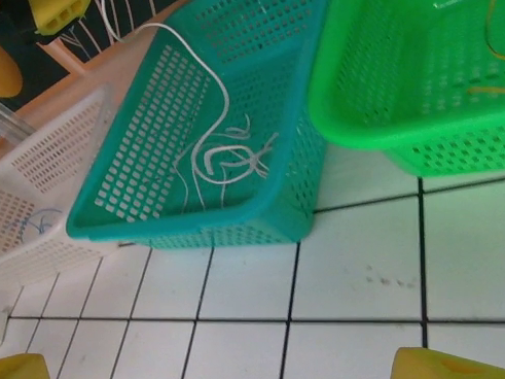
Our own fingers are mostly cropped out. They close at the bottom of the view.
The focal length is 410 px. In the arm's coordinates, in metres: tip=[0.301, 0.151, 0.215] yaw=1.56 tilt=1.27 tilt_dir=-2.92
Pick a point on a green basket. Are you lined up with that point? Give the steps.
Green basket: pixel (401, 54)
Spot straight below the gripper: below the picture
Offset right in the picture ≈ 0.090 m
Offset up in the picture ≈ 0.313 m
Picture right, in the arm's axes = (cos(yaw), sin(yaw)) = (cos(1.56), sin(1.56)) = (0.011, 1.000)
Picture up, in the arm's axes = (-sin(yaw), cos(yaw)) = (-1.000, 0.011)
Move = offset right * picture right + offset up * picture up = 0.090 * (0.011, 1.000) + 0.313 * (-1.000, 0.011) = (-0.312, 0.093) m
New position = tip + move = (0.301, 0.151) + (-0.312, 0.093) = (-0.011, 0.244) m
Distance to move = sqrt((-0.312)^2 + 0.093^2) = 0.326 m
Lined up (within 0.02 m)? 0.326 >= 0.02, so no
